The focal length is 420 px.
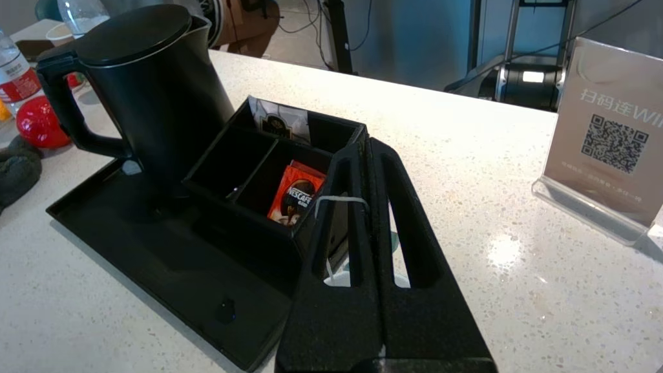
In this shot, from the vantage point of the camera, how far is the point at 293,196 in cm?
40.1

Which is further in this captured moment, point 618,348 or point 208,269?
point 208,269

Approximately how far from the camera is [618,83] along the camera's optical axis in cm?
31.4

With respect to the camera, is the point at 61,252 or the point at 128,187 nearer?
the point at 61,252

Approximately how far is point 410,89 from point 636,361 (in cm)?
39.4

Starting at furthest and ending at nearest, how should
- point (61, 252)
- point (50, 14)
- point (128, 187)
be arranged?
point (50, 14), point (128, 187), point (61, 252)

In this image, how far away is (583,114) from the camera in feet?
1.154

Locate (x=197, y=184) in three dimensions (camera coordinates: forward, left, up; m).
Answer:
(0.425, 0.138, 0.002)

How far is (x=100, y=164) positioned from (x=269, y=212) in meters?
0.342

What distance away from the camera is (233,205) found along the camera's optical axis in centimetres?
38.5

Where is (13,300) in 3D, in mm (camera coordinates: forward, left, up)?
(453, 348, -124)

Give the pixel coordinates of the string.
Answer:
(342, 199)

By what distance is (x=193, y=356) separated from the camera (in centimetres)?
37.0

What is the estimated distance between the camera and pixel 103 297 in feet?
1.426

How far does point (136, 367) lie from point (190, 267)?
0.102 m

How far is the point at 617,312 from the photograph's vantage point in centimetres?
32.8

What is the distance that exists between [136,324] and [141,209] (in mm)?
158

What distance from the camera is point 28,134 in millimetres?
615
